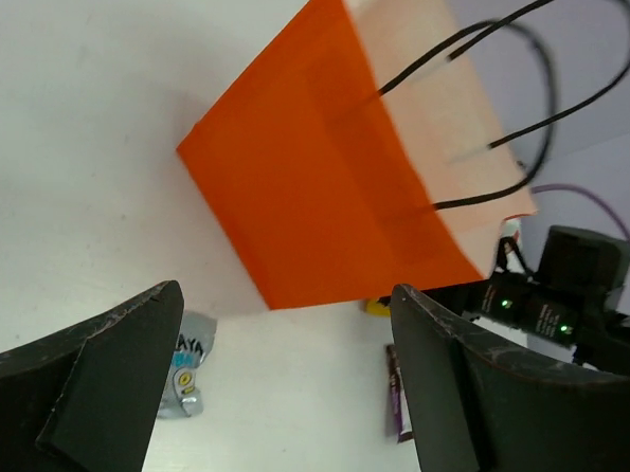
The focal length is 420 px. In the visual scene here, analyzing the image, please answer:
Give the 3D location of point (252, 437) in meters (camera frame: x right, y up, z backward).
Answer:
(-0.065, -0.210, -0.424)

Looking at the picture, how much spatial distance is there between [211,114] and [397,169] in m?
0.196

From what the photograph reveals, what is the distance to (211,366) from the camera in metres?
0.414

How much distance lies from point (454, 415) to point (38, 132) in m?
0.414

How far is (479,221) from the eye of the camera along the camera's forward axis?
28.4 centimetres

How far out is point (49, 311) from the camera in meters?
0.339

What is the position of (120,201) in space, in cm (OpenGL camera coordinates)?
(-18.9, 3.3, -39.6)

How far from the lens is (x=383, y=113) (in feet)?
0.813

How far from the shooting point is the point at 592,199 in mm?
853

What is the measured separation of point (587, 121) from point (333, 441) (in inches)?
30.28

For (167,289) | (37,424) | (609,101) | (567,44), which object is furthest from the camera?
(609,101)

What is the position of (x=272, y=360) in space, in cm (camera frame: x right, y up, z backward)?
(-4.7, -13.9, -45.9)

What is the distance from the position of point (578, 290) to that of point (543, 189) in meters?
0.614

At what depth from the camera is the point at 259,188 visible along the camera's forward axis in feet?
1.220

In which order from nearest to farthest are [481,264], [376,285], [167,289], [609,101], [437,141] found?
[167,289] → [481,264] → [376,285] → [437,141] → [609,101]

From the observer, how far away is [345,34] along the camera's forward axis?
0.245m

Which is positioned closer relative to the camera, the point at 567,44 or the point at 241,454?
the point at 241,454

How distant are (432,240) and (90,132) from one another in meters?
0.333

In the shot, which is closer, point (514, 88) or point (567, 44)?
point (567, 44)

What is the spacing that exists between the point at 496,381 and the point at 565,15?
748 millimetres

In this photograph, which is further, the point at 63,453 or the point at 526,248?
the point at 526,248

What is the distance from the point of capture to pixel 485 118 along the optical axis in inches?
12.90

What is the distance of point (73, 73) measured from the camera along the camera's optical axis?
395 millimetres
